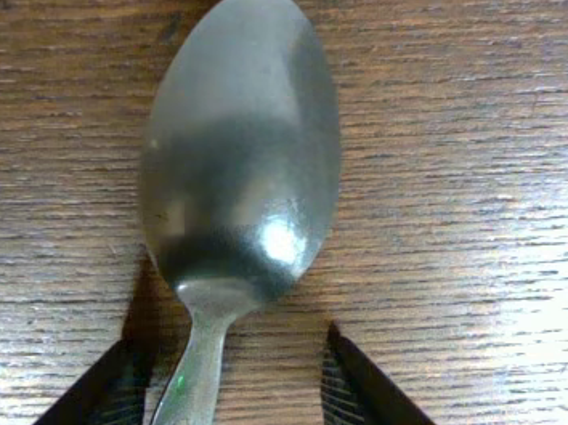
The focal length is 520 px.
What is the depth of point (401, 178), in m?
0.083
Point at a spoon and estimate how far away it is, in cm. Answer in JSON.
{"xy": [241, 148], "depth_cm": 7.2}
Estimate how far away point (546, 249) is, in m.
0.088
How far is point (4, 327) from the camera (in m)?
0.094
